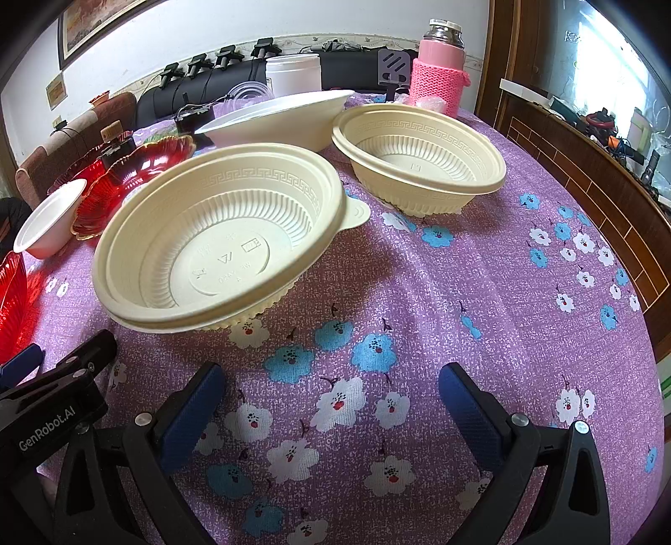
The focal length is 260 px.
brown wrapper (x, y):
brown wrapper not visible
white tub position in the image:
[294, 73]
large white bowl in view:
yes
